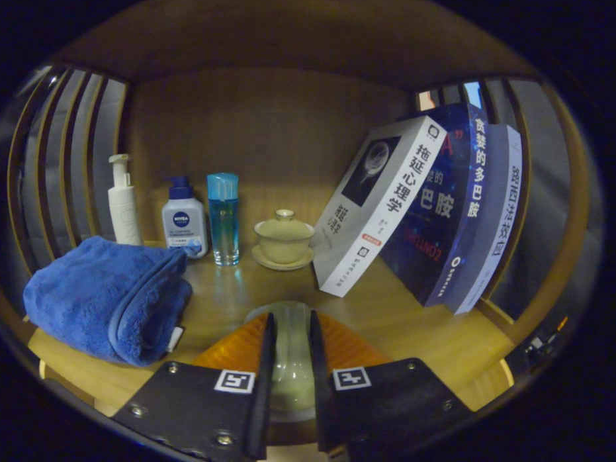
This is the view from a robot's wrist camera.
Query: Setting something down next to the pump dispenser at pixel (124,201) but not between the blue-capped bottle at pixel (223,216) and the pump dispenser at pixel (124,201), which side of the pump dispenser at pixel (124,201) should it go, left or right?
Result: left
Query: If a sheet were pulled sideways across the picture so it covered the pump dispenser at pixel (124,201) before the blue-capped bottle at pixel (223,216), which side would it come from, left or right?
Result: left
